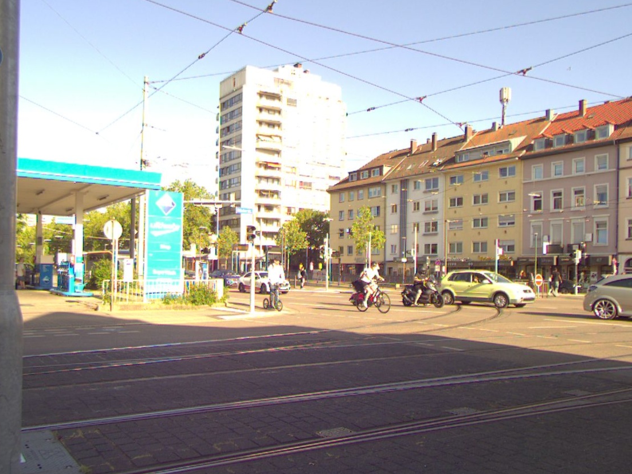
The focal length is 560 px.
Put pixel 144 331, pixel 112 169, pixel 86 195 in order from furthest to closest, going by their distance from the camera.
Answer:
pixel 86 195
pixel 112 169
pixel 144 331

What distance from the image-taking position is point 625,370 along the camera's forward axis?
27.5 feet

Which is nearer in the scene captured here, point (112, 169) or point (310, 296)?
point (112, 169)

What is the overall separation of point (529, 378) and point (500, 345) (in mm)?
3336

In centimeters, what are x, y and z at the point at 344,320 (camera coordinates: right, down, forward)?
(70, 207, 1468)

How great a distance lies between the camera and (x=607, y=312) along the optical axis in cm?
1904

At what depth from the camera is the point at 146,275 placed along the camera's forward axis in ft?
59.1

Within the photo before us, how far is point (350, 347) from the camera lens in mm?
9616

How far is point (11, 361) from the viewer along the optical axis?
7280 millimetres

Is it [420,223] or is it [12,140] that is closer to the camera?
[12,140]

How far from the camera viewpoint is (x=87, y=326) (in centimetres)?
1251

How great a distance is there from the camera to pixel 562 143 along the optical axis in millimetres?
63125

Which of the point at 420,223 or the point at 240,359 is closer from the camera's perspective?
the point at 240,359

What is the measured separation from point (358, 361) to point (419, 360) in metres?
0.93

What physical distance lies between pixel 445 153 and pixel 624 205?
948 inches

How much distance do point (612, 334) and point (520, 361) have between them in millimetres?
5396

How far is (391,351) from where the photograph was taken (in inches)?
370

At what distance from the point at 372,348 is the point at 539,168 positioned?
6136 cm

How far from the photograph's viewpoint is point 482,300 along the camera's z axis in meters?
24.7

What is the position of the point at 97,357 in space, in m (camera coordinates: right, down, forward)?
(-3.17, 1.68, 7.78)

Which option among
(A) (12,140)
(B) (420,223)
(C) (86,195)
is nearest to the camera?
(A) (12,140)

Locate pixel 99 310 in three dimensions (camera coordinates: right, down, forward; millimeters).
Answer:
(-6391, 2085, 15907)

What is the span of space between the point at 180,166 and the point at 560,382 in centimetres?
2825
